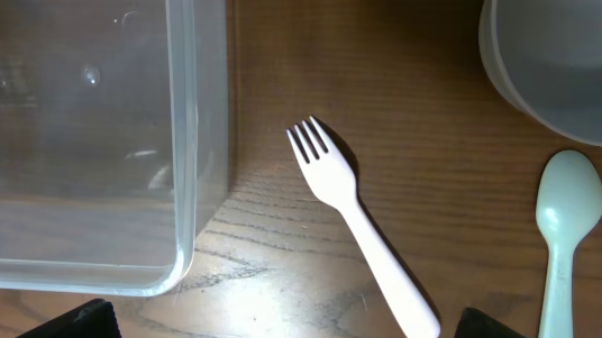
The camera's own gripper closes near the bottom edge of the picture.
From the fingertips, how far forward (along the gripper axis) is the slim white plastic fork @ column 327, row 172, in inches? 5.1 in.
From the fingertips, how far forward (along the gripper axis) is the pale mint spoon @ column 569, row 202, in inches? 4.3 in.
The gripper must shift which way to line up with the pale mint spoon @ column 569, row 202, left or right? Right.
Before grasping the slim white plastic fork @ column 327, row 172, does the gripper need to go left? Nope.
